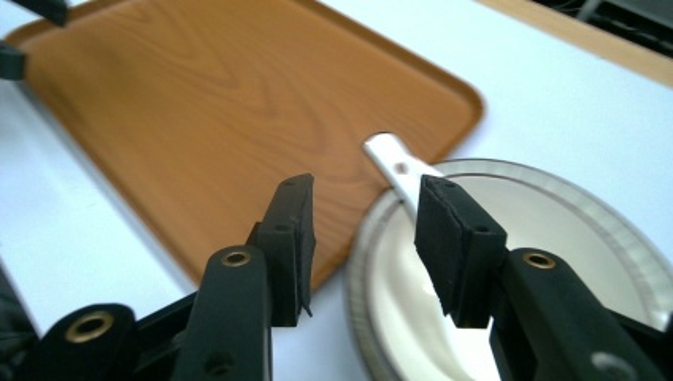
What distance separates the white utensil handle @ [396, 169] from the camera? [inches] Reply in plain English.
The white utensil handle @ [396, 169] is at a depth of 6.2 inches.
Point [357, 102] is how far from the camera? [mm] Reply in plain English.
The distance from the camera to point [357, 102] is 295 millimeters.
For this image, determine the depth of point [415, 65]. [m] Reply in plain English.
The camera is separated from point [415, 65] by 0.320 meters.
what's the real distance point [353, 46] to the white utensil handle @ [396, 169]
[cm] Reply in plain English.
Straight-line distance, point [353, 46] to the white utensil handle @ [396, 169]: 22.4 centimeters.
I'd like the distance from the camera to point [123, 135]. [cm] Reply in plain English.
The camera sees point [123, 135] at a depth of 27.0 centimeters.
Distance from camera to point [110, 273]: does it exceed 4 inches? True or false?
True
